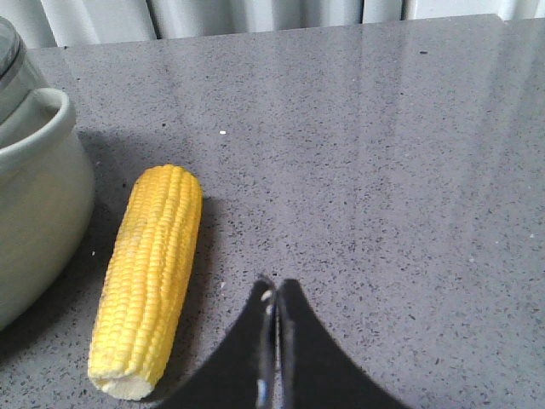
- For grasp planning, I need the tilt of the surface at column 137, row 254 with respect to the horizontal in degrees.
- ~5 deg
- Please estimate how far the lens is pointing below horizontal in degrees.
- ~43 deg
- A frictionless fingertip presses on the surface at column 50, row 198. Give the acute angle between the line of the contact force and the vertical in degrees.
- ~89 deg
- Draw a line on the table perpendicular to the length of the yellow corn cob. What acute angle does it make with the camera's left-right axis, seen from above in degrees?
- ~5 deg
